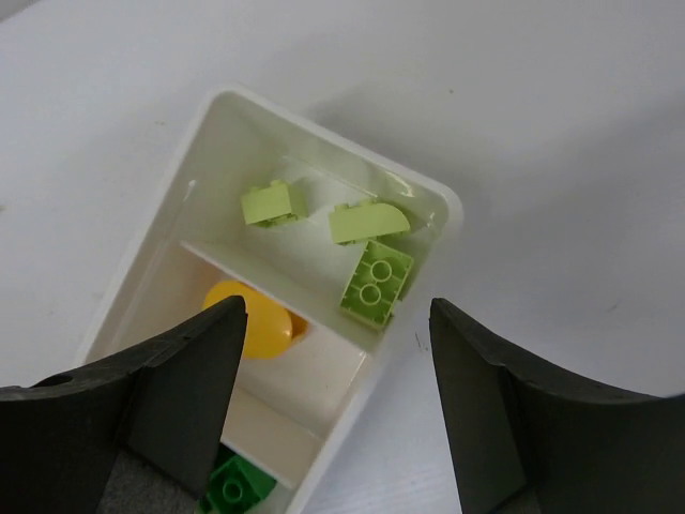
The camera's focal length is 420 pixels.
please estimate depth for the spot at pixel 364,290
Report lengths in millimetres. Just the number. 262
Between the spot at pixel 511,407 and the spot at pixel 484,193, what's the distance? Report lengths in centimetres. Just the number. 22.1
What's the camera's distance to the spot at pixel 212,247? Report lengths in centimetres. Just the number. 25.9
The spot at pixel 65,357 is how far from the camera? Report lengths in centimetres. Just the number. 33.2
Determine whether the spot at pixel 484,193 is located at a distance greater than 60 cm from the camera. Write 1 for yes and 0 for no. 0
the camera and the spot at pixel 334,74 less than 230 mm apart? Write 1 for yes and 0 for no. 0
